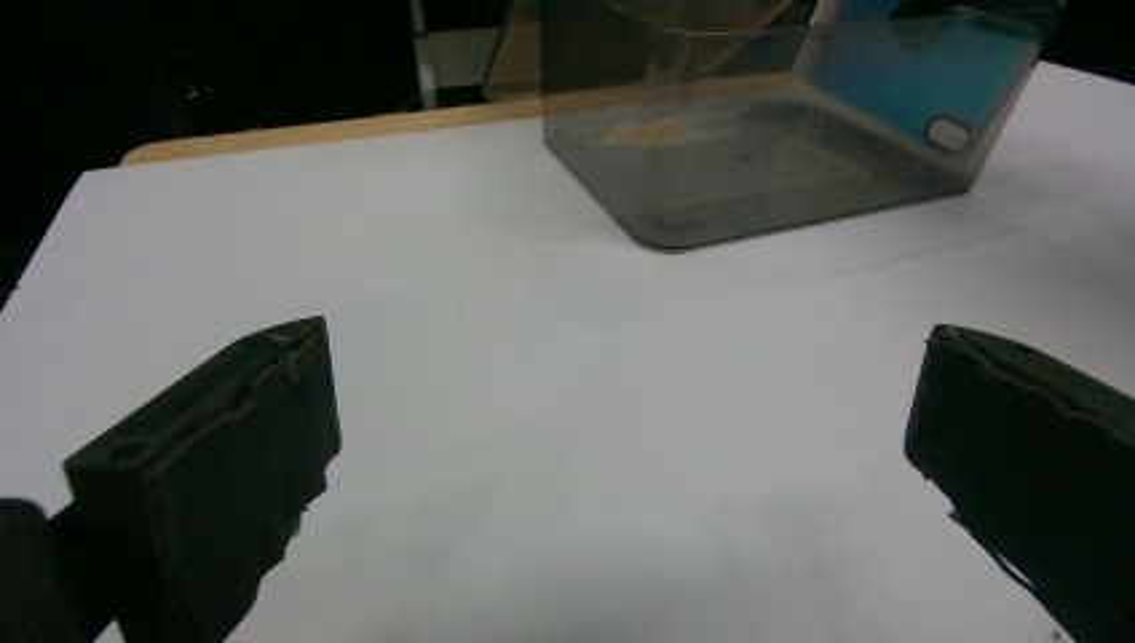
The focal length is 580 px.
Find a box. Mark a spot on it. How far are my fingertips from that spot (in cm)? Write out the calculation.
Where the fingertips would meet: pixel (617, 360), depth ≈ 11.4 cm
Box: pixel (791, 148), depth ≈ 26.8 cm
Ahead = object depth - fingertip depth = 26.8 - 11.4 = 15.4 cm
Right of the fingertips ≈ 9.4 cm
Down from the fingertips ≈ -8.8 cm
Straight-line distance = √(ahead² + right² + down²) = √(15.4² + 9.4² + (-8.8)²) = 20.1 cm
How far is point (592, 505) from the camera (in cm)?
17.4
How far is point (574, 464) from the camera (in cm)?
18.5
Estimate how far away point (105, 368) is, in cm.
21.6
